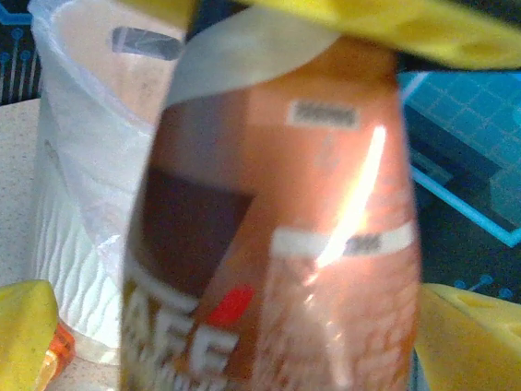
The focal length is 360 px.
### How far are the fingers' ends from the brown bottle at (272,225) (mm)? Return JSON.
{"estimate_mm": 48}

